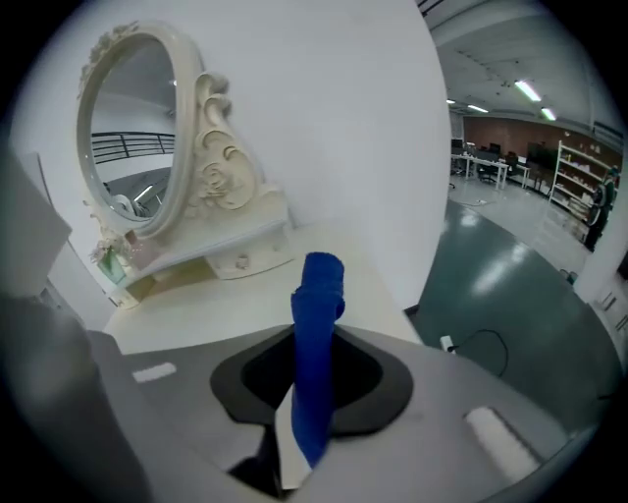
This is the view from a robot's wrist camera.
Input: how much deeper in the frame is point x=384, y=240 than the cream worktop located at x=217, y=309
Use cm.
Output: 23.4 centimetres
Input: How far off is point x=365, y=264 from whoever took this picture? Use cm.
Output: 24.0 centimetres
Input: What's the depth of point x=423, y=152 in this frame? Use cm.
Output: 30.1 centimetres
Input: When you look at this picture and think about how far things are from the camera, which would you say is nearer, point x=415, y=264 or point x=367, y=260?
Output: Point x=367, y=260
Input: Compute the depth of point x=428, y=176 in camera coordinates. Use cm.
Output: 34.2 centimetres
Input: At what distance from the camera does point x=240, y=289 appear? Use cm.
Output: 25.4 centimetres
Input: Report the point-to-point distance between the cream worktop located at x=217, y=309 and point x=367, y=260. Use cm.
Output: 27.9 centimetres
